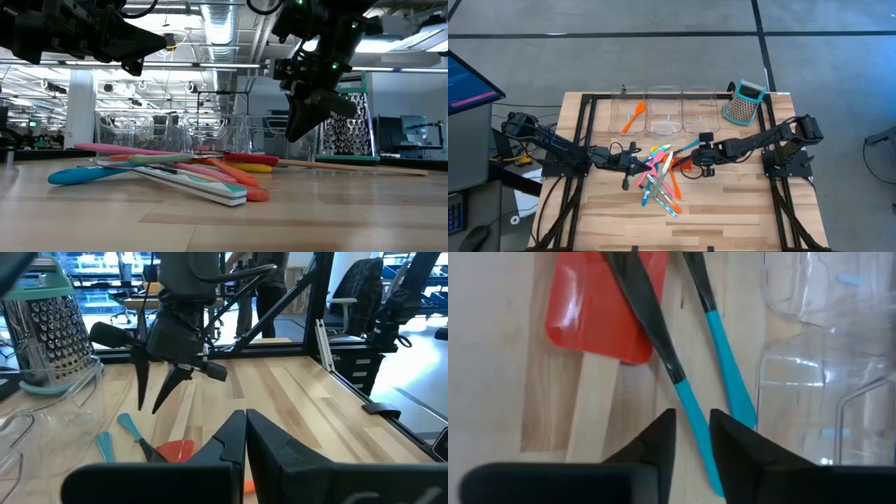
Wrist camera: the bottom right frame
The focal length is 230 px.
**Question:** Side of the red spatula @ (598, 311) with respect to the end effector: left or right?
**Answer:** Left.

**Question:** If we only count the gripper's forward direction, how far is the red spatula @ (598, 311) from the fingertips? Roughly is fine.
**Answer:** 4 centimetres.

